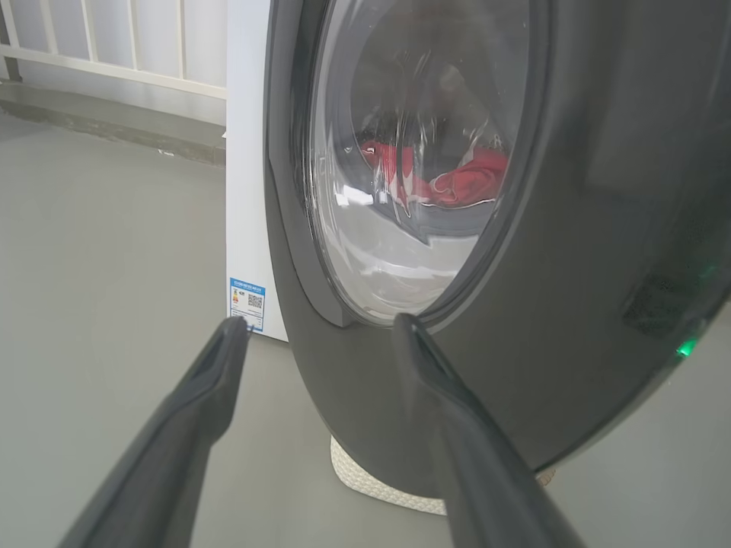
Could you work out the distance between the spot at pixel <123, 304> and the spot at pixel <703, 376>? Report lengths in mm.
1435
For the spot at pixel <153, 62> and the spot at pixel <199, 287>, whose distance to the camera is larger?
spot at pixel <153, 62>
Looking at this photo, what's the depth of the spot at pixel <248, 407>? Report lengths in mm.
582
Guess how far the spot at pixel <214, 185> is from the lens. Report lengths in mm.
1157
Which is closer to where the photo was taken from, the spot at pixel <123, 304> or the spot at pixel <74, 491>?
spot at pixel <74, 491>
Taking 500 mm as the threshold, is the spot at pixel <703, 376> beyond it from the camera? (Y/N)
Y.
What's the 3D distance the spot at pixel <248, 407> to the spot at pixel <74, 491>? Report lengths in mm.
254
